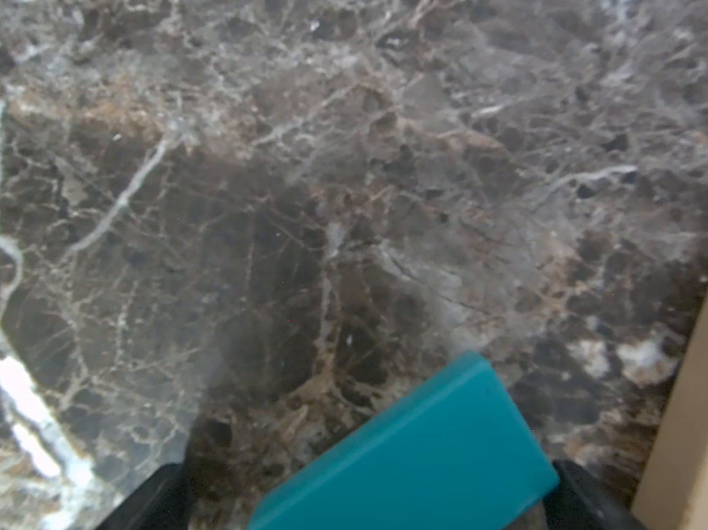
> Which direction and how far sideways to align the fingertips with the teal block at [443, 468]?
Right by 16 millimeters
